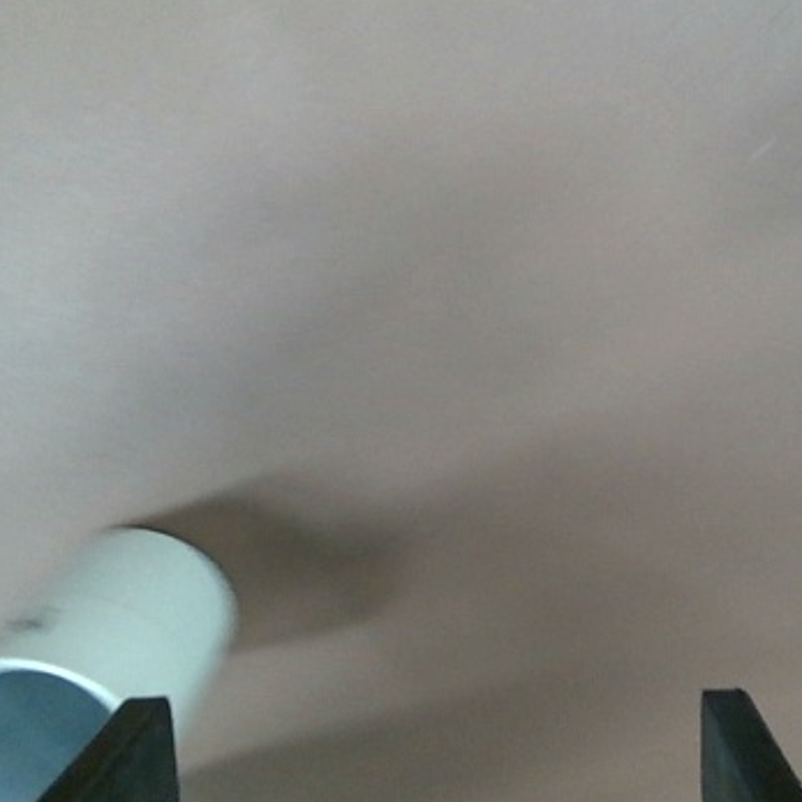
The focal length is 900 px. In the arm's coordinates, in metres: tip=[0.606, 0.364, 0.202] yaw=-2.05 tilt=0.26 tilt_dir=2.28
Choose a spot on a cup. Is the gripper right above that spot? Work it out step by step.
Cup: at (82, 666)
Going straight down, the gripper lands at: (520, 349)
Offset right in the picture ≈ -0.145 m
Offset up in the picture ≈ -0.085 m
Picture right, in the arm's axes = (cos(yaw), sin(yaw)) = (cos(-2.05), sin(-2.05)) = (-0.461, -0.887)
Picture up, in the arm's axes = (-sin(yaw), cos(yaw)) = (0.887, -0.461)
Move = offset right × picture right + offset up × picture up = -0.145 × (-0.461, -0.887) + (-0.085) × (0.887, -0.461) = (-0.009, 0.168) m
Target = tip + move = (0.606, 0.364) + (-0.009, 0.168) = (0.597, 0.532) m
Length of the move = √((-0.009)² + 0.168²) = 0.168 m
Lined up (within 0.02 m)? 0.168 ≥ 0.02, so no
